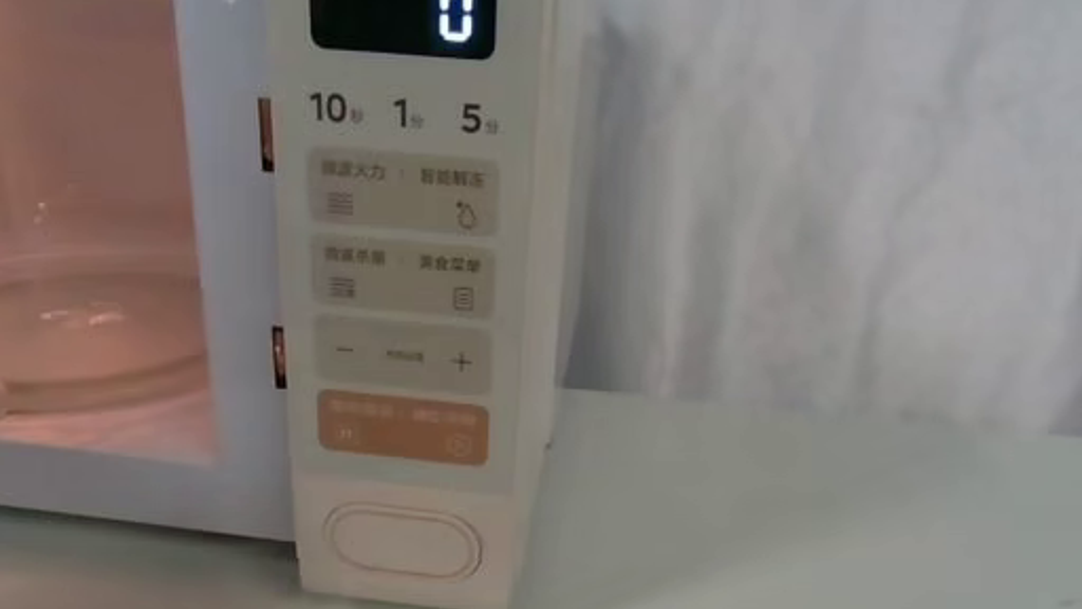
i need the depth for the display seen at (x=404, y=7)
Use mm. 228 mm
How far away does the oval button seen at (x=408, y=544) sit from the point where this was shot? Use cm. 29.9 cm
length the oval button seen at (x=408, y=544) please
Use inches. 2.3 in
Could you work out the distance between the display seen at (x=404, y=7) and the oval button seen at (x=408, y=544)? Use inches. 6.9 in
